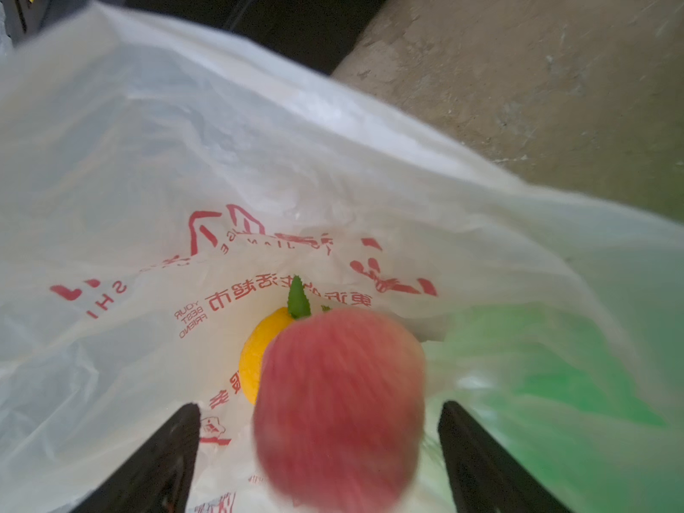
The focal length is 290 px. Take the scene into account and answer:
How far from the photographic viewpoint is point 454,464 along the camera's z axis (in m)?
0.089

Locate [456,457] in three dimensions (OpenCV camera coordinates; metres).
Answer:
(0.033, 0.055, 0.087)

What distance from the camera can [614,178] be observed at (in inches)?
7.87

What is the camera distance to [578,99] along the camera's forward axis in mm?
210

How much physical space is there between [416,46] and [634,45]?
0.142 metres

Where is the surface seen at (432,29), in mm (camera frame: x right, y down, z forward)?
(76, -181, 253)

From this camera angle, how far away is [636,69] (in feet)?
0.654

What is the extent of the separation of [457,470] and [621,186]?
0.676ft

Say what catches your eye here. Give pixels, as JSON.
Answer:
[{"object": "yellow fruit", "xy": [260, 356]}, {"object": "red-pink peach", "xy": [339, 408]}, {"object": "bag", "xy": [131, 177]}]

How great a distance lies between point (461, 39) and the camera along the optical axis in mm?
243

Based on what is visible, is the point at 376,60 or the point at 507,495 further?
the point at 376,60

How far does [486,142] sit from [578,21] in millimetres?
90

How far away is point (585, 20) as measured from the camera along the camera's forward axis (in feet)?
0.695

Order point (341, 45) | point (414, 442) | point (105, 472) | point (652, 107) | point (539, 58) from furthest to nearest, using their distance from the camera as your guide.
point (341, 45) > point (539, 58) > point (652, 107) > point (105, 472) > point (414, 442)

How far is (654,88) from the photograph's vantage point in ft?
0.641

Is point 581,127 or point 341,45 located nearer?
point 581,127

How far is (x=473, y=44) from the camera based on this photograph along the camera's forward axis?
0.239m
